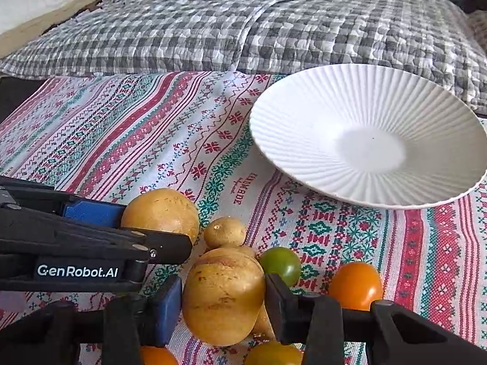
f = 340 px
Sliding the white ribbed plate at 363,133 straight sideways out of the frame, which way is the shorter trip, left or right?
right

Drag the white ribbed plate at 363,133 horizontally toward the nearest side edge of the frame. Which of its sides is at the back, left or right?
left

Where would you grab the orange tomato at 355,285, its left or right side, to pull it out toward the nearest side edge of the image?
right

